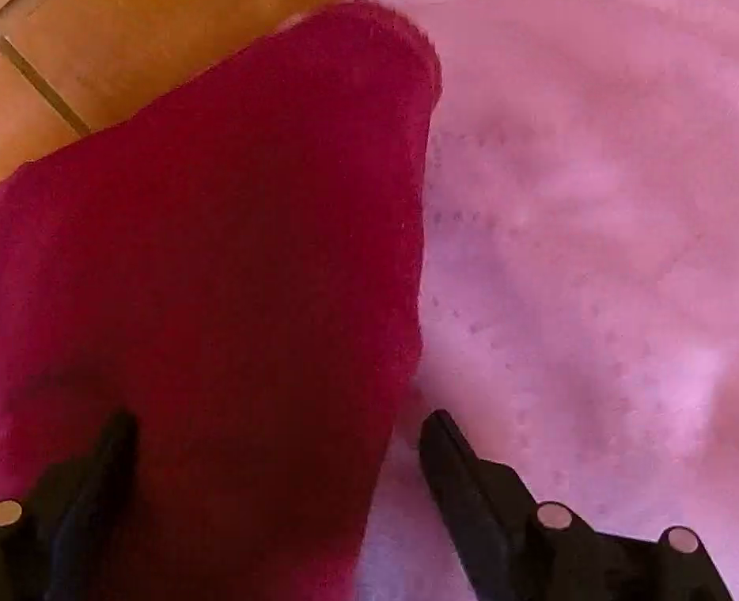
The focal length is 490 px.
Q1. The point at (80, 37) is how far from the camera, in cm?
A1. Approx. 30.5cm.

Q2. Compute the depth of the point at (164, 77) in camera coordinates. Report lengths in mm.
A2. Approx. 349mm.

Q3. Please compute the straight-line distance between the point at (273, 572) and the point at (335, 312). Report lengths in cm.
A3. Approx. 5.6cm.

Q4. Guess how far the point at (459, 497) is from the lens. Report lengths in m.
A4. Approx. 0.092m.

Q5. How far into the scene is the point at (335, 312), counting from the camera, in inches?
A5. Approx. 4.2in.

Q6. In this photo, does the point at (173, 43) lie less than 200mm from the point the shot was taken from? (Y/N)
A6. N.

